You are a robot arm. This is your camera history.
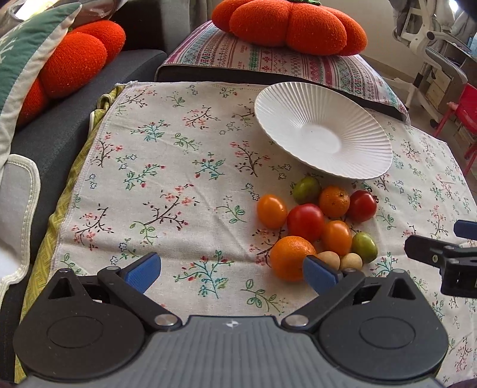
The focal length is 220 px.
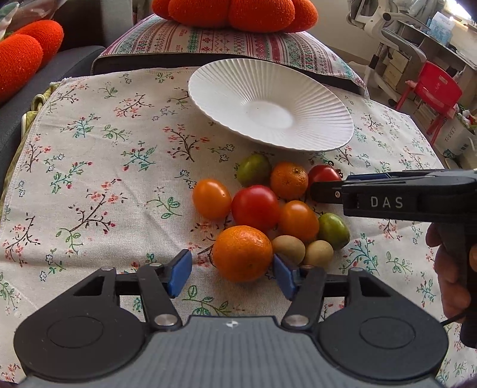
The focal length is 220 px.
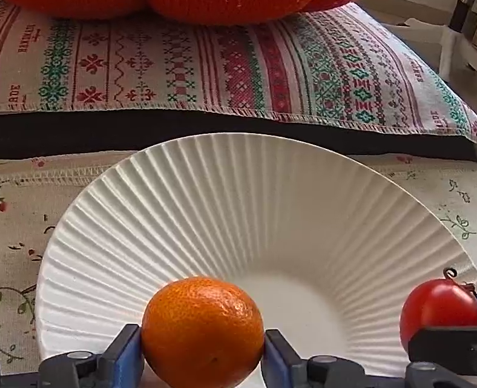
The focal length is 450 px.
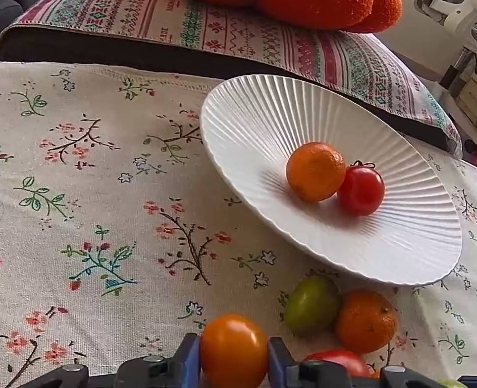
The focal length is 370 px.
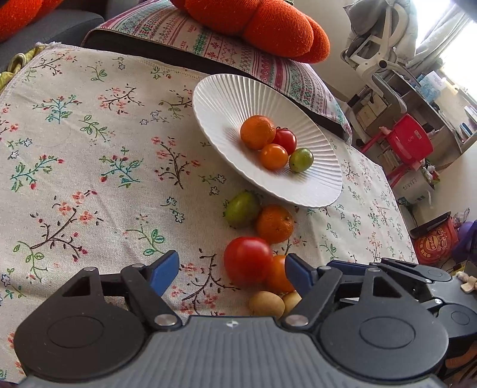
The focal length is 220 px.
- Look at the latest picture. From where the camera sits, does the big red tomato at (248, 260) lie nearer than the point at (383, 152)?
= yes
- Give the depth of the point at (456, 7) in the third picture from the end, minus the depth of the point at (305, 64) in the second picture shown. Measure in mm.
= 1027
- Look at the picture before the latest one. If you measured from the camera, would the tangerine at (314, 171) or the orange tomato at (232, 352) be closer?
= orange tomato
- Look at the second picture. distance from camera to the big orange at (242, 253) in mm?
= 146
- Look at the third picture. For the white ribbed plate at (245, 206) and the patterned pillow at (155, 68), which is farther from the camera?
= patterned pillow
